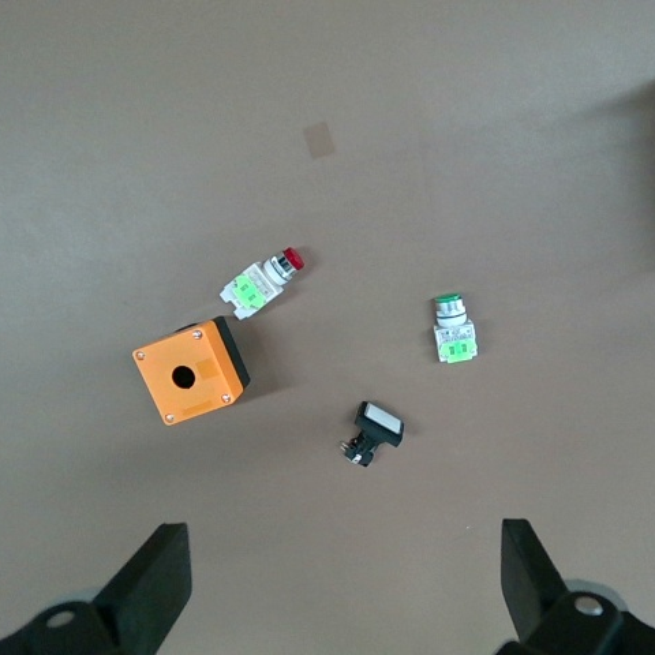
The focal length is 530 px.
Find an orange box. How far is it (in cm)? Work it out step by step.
Pixel: (194, 371)
Endpoints: (148, 391), (238, 353)
Apparent size = √((238 - 148)² + (391 - 353)²) = 98 px
Actual size ≈ 8.7 cm
Distance from the camera = focal length · actual size / apparent size = 530 · 8.7 / 98 = 47.1 cm
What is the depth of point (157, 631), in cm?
12.9
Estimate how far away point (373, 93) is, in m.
0.487
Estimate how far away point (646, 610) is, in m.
0.603
